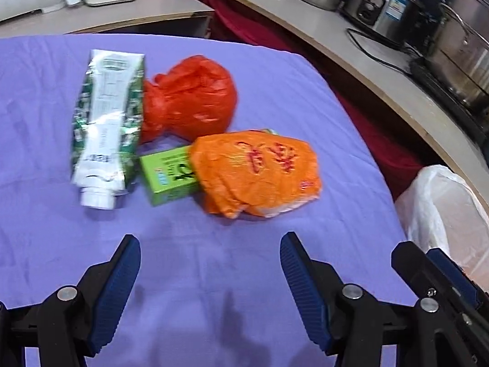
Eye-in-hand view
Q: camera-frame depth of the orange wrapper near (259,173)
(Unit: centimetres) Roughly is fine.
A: 24 cm.
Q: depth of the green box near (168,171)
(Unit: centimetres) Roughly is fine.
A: 24 cm.
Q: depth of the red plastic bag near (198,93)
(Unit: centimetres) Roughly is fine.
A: 25 cm.
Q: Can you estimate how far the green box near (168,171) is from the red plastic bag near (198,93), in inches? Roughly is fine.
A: 3 in.
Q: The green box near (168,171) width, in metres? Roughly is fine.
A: 0.04 m.
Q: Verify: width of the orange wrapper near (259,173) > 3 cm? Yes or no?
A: Yes.
